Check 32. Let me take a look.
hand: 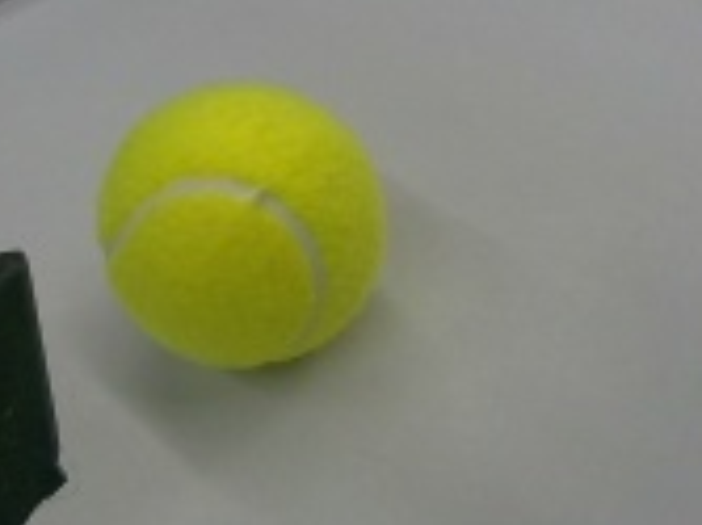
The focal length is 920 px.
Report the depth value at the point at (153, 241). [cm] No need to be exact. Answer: 19 cm
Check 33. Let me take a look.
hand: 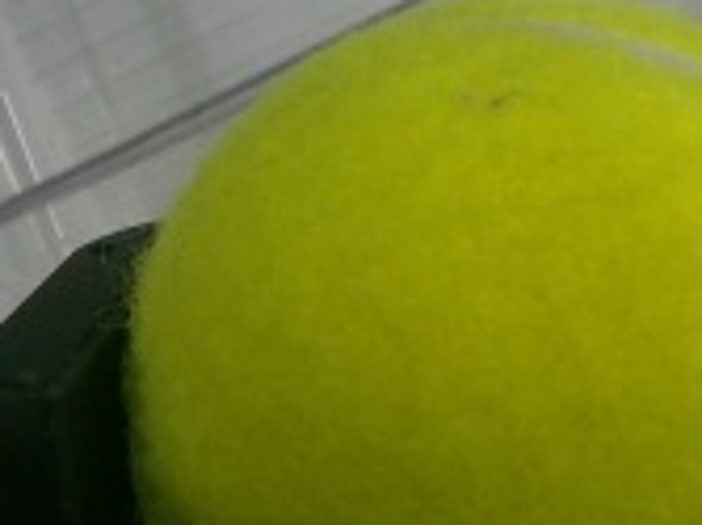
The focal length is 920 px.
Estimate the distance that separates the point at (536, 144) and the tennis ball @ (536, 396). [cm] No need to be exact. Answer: 2 cm
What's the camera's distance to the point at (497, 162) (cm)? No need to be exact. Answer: 6 cm
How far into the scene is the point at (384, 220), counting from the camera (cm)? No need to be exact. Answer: 6 cm
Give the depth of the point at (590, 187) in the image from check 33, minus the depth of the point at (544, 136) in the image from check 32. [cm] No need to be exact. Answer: -22 cm
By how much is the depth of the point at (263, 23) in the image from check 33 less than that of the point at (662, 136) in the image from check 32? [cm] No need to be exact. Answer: 6 cm
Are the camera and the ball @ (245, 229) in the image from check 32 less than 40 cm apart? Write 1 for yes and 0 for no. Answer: 1
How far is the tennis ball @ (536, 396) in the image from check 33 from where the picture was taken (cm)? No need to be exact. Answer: 6 cm
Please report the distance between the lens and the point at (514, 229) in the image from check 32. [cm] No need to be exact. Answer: 26 cm
